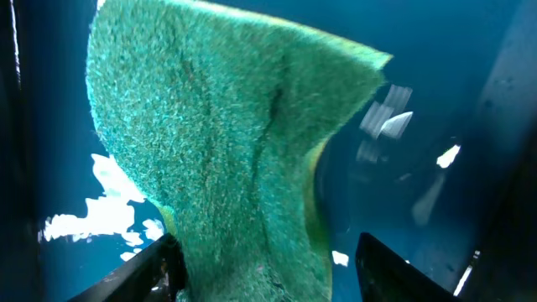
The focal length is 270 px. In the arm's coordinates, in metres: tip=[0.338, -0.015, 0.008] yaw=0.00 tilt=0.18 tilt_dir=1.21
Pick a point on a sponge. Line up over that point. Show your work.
Sponge: pixel (219, 143)
Spot straight below the gripper: (266, 248)
Error right in the picture ~ -0.013 m
Error up in the picture ~ 0.041 m
Picture right, in the arm's axes = (cos(yaw), sin(yaw)) = (cos(0.00), sin(0.00)) = (1.000, 0.000)
Picture up, in the arm's axes = (-sin(yaw), cos(yaw)) = (0.000, 1.000)
Move = error right * picture right + error up * picture up = -0.013 * (1.000, 0.000) + 0.041 * (0.000, 1.000) = (-0.013, 0.041) m
Goal = tip + move = (0.338, -0.015) + (-0.013, 0.041) = (0.325, 0.026) m
Distance to move = sqrt((-0.013)**2 + 0.041**2) = 0.043 m
Lined up already (within 0.02 m)? 0.043 >= 0.02, so no
